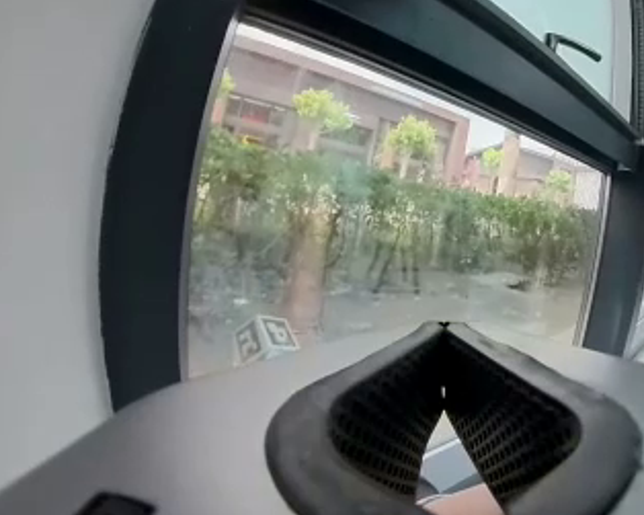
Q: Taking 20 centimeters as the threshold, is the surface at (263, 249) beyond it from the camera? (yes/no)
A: yes
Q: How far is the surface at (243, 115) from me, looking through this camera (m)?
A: 0.300 meters
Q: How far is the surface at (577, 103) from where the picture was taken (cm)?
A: 33.5 centimeters
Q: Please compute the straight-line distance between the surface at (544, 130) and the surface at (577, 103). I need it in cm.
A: 7.4 centimeters
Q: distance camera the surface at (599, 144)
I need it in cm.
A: 39.1 centimeters
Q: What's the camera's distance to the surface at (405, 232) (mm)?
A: 409 millimeters
